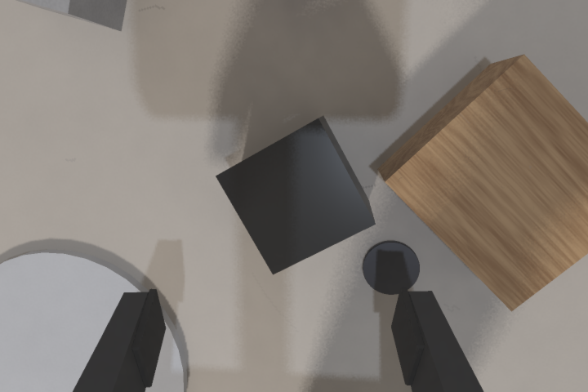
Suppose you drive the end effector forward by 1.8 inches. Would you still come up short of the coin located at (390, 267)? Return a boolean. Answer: false
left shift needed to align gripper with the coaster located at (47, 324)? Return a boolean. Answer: true
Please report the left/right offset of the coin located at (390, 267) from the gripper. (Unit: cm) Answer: 4.0 centimetres to the right
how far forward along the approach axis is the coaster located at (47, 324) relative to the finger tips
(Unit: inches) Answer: 1.2 inches
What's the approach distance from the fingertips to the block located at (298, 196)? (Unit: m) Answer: 0.016 metres
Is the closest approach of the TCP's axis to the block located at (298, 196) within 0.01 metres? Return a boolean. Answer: false
